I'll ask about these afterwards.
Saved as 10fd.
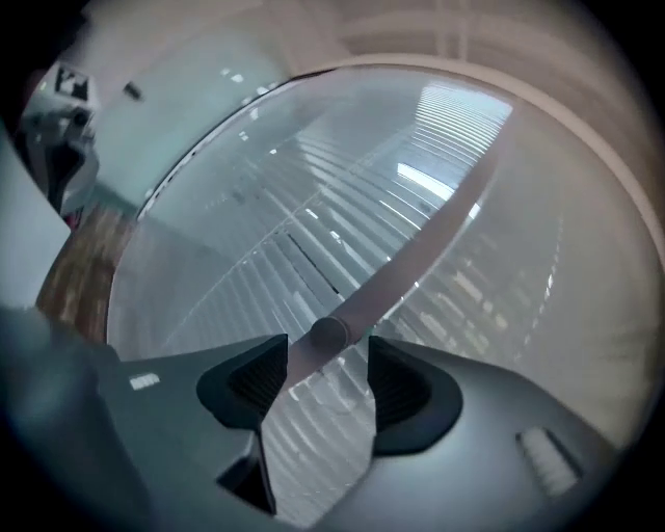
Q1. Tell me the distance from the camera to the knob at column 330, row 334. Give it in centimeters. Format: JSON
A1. {"answer_cm": 12}

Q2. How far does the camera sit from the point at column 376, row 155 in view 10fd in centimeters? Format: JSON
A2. {"answer_cm": 23}

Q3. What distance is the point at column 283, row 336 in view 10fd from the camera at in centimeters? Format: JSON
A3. {"answer_cm": 9}

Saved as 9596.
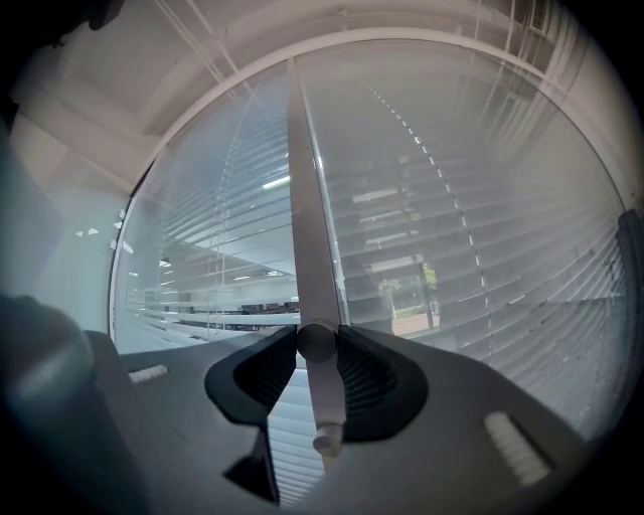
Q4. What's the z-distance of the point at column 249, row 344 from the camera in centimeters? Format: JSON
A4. {"answer_cm": 7}

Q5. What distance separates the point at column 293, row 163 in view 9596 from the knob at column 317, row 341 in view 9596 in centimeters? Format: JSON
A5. {"answer_cm": 17}

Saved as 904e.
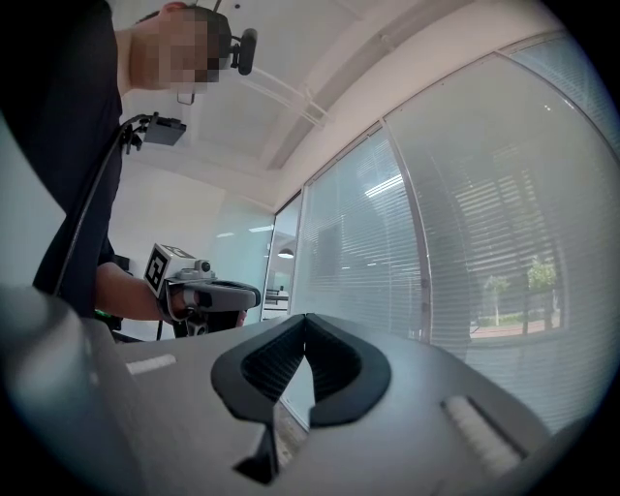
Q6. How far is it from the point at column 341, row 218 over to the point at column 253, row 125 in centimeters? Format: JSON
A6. {"answer_cm": 195}

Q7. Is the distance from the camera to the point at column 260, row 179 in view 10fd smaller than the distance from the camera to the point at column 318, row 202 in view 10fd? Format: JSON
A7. {"answer": false}

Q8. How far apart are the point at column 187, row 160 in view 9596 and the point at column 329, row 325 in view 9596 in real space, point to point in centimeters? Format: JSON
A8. {"answer_cm": 59}

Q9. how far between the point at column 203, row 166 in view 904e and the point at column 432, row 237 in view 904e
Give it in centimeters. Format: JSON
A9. {"answer_cm": 251}

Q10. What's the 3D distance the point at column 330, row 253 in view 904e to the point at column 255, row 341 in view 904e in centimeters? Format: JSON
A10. {"answer_cm": 91}

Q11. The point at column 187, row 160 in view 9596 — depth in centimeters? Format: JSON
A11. {"answer_cm": 35}

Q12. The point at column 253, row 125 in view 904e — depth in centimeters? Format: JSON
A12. {"answer_cm": 169}

